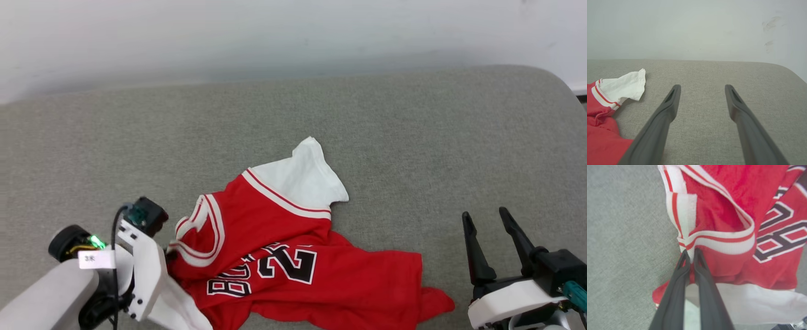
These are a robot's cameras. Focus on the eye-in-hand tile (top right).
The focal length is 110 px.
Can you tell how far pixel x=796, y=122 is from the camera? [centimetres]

20.3 cm

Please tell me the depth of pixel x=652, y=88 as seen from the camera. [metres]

0.287 m

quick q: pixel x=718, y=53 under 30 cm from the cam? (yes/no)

no

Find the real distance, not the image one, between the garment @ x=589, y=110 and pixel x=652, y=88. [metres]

0.124 m

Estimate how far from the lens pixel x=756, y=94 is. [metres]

0.267 m

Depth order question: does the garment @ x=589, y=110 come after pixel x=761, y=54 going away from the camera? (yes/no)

no

